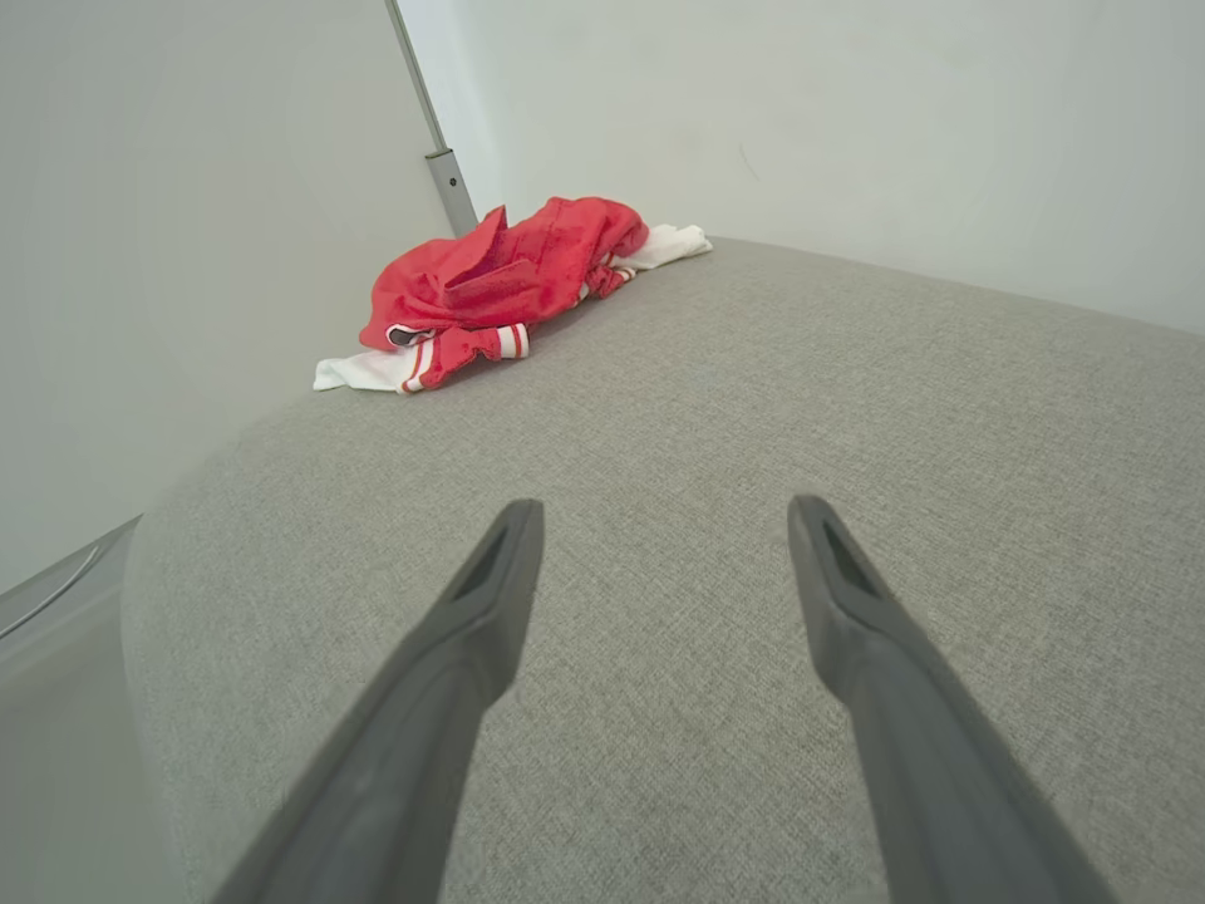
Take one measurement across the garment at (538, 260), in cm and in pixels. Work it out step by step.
Physical size: about 20.2 cm
Endpoints: (371, 292), (645, 240)
Size in pixels = sqrt((645 - 371)^2 + (292 - 240)^2) = 279 px
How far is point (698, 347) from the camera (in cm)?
34.6
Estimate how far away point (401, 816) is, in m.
0.06
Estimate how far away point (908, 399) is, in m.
0.27
